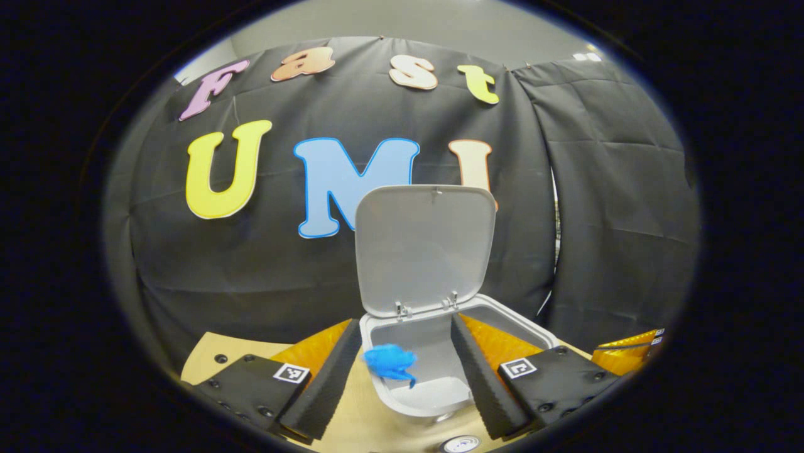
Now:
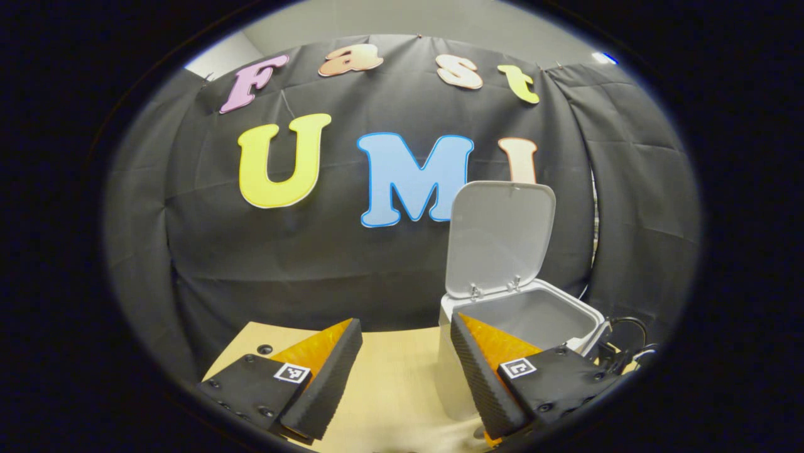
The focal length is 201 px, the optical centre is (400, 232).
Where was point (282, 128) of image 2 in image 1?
[227, 135]
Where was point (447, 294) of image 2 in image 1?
[368, 314]
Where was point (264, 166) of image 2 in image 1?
[207, 175]
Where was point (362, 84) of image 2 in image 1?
[309, 88]
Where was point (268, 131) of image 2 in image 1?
[214, 139]
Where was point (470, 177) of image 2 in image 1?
[414, 182]
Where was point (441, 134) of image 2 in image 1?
[384, 137]
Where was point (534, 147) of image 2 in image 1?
[488, 149]
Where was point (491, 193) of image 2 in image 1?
[407, 199]
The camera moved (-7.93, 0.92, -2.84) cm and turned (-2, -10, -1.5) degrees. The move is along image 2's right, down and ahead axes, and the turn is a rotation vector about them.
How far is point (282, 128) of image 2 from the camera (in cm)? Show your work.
Same point in image 1: (227, 135)
Lens distortion: too large to triangulate
Depth by eye: about 51.4 cm
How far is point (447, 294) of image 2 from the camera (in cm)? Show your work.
Same point in image 1: (368, 314)
Lens distortion: too large to triangulate
Depth by eye: about 32.2 cm
